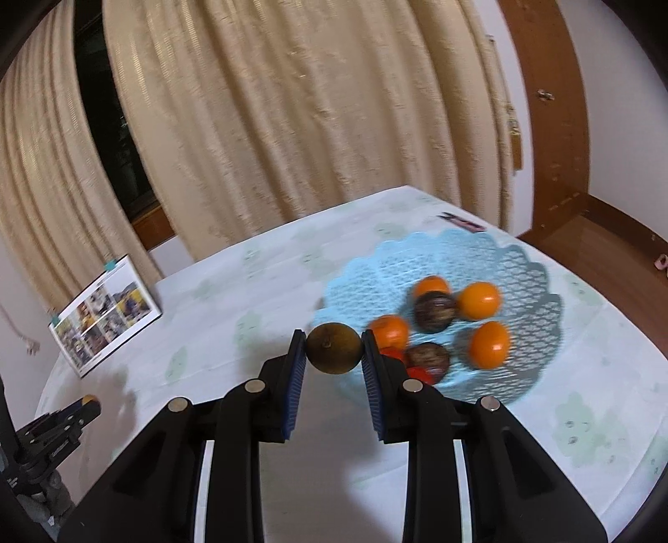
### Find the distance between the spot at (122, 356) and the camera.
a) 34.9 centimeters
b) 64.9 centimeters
a

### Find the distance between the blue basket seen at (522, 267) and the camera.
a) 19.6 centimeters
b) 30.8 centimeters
a

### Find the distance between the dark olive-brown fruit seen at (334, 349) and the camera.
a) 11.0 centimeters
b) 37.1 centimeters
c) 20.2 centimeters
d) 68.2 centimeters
a

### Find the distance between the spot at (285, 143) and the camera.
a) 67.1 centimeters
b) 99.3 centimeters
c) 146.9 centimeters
a

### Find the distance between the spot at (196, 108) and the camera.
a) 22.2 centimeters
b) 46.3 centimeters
b

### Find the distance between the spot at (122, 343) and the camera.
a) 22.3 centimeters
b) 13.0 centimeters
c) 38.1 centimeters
c

